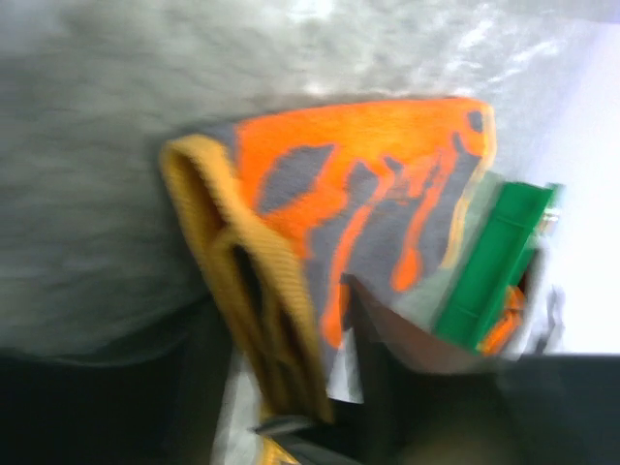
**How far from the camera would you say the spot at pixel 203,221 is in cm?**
About 10.8 centimetres

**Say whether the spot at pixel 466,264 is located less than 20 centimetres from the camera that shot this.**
No

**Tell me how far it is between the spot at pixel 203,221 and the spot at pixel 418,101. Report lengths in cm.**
About 14.9 centimetres

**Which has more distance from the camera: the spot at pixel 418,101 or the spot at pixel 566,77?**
The spot at pixel 566,77

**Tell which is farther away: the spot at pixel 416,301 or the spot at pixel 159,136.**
The spot at pixel 416,301

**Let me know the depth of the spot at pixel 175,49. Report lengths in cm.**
About 9.6 centimetres

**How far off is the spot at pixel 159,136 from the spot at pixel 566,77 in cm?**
About 61.9 centimetres

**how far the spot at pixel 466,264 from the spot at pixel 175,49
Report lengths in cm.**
About 47.5 centimetres

